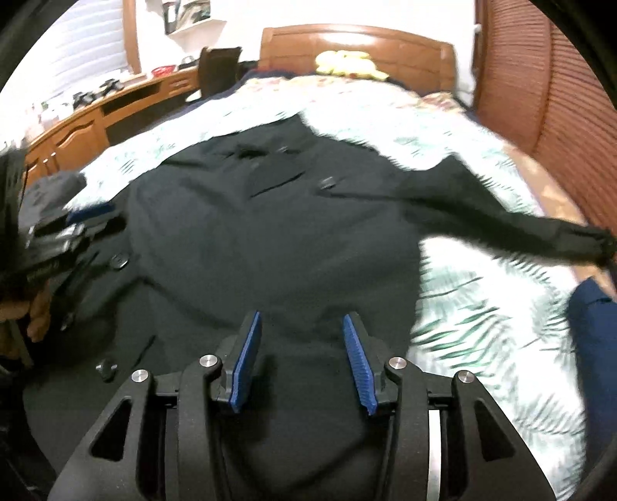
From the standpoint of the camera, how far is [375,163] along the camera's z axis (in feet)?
1.122

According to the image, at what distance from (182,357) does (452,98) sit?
66.84 inches

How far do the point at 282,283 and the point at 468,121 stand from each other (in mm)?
1197

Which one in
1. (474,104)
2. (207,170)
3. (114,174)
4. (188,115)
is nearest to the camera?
(207,170)

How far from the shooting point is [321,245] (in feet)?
0.756

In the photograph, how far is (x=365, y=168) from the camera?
0.333 m

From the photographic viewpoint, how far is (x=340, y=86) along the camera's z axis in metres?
1.100

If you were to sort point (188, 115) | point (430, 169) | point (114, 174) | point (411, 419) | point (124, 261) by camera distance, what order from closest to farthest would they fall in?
point (411, 419) < point (124, 261) < point (430, 169) < point (114, 174) < point (188, 115)

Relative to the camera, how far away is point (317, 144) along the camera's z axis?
1.284ft

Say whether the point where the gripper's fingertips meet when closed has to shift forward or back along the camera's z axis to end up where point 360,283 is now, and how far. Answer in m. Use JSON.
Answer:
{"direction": "forward", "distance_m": 0.066}

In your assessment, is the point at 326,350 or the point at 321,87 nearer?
the point at 326,350

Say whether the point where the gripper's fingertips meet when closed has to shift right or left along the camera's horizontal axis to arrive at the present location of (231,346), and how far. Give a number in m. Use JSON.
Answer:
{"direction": "left", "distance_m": 0.029}

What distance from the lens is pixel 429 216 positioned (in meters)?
0.241

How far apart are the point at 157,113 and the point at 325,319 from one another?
5.849ft

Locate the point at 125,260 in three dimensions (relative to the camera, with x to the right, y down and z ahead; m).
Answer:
(-0.201, 0.005, 0.216)

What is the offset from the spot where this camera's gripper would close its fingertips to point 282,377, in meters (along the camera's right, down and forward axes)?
(-0.013, 0.041, 0.009)

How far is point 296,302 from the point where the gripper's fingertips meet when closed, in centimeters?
5.7

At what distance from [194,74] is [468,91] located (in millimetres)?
2121

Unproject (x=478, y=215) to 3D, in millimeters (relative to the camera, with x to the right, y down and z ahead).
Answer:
(208, -48, 219)

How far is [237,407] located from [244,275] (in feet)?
0.497

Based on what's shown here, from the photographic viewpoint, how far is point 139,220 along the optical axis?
0.881ft

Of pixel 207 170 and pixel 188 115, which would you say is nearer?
pixel 207 170

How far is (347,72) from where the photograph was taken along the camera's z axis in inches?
45.11

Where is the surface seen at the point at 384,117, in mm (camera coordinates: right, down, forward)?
(250, -418, 600)

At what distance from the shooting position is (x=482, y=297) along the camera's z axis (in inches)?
7.39

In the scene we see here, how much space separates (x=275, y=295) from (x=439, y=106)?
1429mm

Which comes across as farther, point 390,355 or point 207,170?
point 207,170
